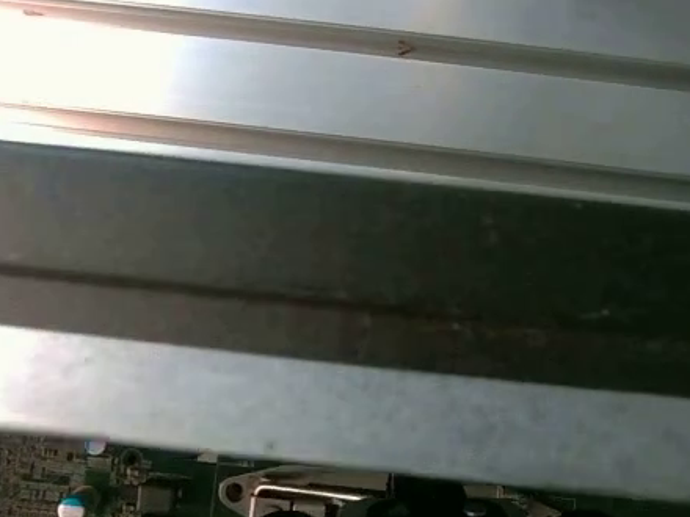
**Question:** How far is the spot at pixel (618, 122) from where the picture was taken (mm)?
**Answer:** 210 mm

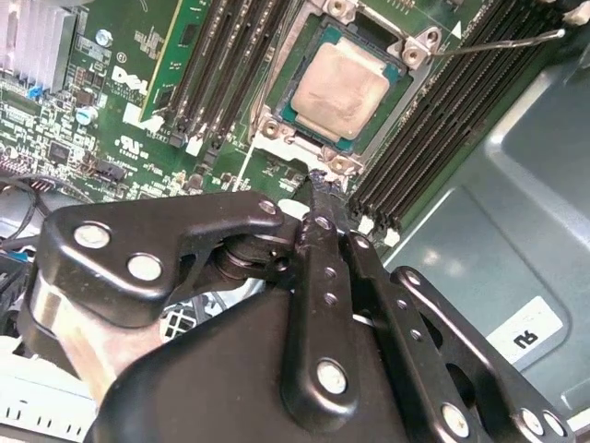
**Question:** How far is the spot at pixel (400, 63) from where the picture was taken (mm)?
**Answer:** 191 mm

